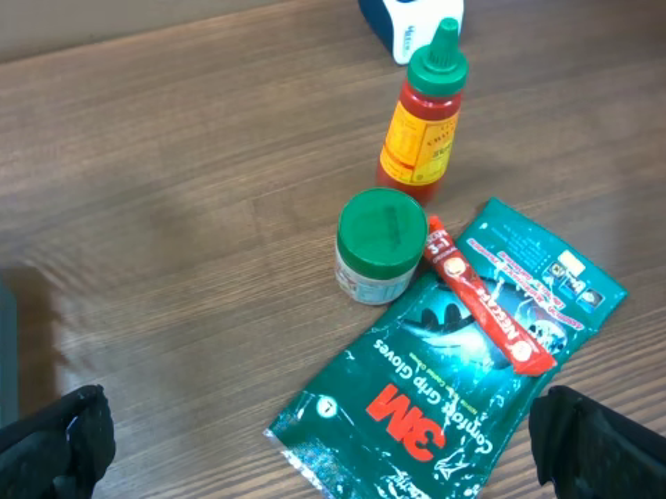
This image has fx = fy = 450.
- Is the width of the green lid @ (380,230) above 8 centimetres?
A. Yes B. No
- B. No
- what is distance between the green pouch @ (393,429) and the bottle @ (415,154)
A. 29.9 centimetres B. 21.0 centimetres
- B. 21.0 centimetres
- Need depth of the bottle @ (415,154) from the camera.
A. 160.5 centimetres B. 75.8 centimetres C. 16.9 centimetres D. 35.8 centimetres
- D. 35.8 centimetres
